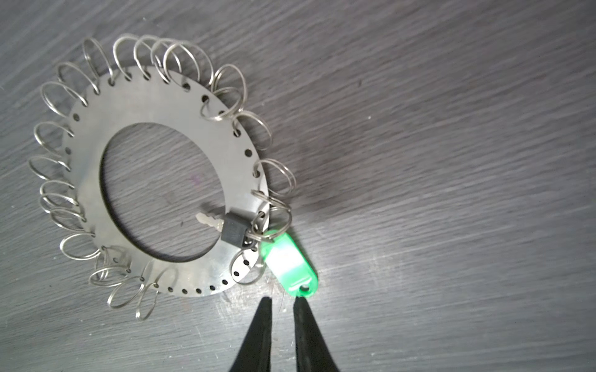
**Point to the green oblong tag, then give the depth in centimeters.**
(287, 261), 12.5 centimeters

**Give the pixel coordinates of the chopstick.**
I don't see the chopstick anywhere in the frame.

